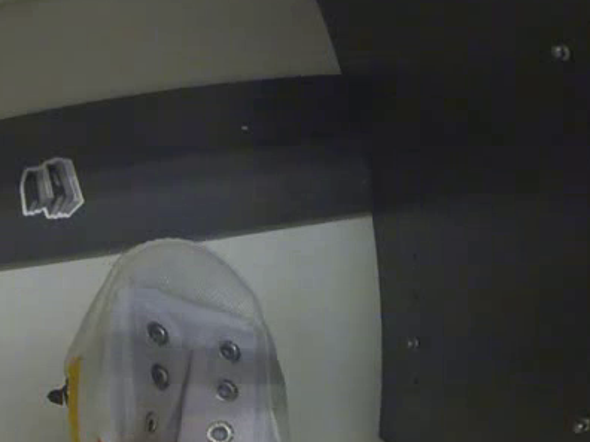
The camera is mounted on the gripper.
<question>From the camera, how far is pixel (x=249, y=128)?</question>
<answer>About 34.0 centimeters</answer>
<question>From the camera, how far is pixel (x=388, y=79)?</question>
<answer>About 30.5 centimeters</answer>
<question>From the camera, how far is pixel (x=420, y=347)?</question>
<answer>About 30.9 centimeters</answer>
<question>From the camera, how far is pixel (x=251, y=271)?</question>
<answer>About 33.5 centimeters</answer>
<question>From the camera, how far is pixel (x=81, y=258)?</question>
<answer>About 29.8 centimeters</answer>
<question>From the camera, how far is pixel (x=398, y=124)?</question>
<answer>About 30.7 centimeters</answer>
